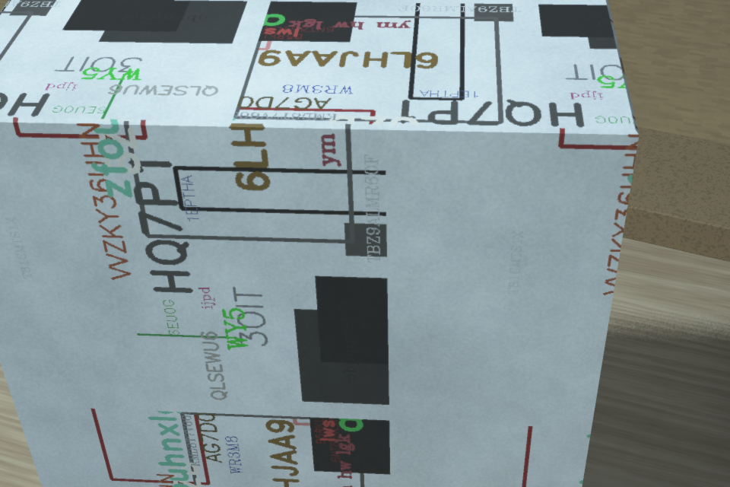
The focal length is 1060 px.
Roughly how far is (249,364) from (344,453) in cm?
4.0

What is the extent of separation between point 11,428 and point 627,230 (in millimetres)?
305

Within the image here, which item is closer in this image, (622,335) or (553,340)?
(553,340)

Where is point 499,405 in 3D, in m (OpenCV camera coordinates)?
(0.035, 0.042, 0.272)

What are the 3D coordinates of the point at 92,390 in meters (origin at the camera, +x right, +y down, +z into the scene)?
(-0.072, 0.039, 0.281)

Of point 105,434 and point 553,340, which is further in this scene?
point 105,434

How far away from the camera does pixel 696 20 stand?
108.10 inches

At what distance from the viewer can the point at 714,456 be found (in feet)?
1.396

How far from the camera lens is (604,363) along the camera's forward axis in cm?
46.8

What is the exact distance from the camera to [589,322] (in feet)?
0.827

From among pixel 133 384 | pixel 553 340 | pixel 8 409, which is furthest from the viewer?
pixel 8 409

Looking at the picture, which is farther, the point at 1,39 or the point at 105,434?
the point at 105,434

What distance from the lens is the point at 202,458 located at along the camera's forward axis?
29.5cm

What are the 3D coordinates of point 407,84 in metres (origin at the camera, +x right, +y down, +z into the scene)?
(0.010, -0.035, 0.236)

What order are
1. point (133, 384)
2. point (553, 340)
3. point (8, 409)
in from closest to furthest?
1. point (553, 340)
2. point (133, 384)
3. point (8, 409)

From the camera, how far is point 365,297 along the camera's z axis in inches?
9.95

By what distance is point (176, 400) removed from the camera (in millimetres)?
281

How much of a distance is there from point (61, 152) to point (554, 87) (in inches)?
4.30

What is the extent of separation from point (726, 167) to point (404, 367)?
13.36 inches

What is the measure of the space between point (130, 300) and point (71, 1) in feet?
0.261

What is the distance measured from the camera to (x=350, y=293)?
252 millimetres

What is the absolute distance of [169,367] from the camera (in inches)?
10.74

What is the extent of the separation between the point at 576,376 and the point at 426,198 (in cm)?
6.6
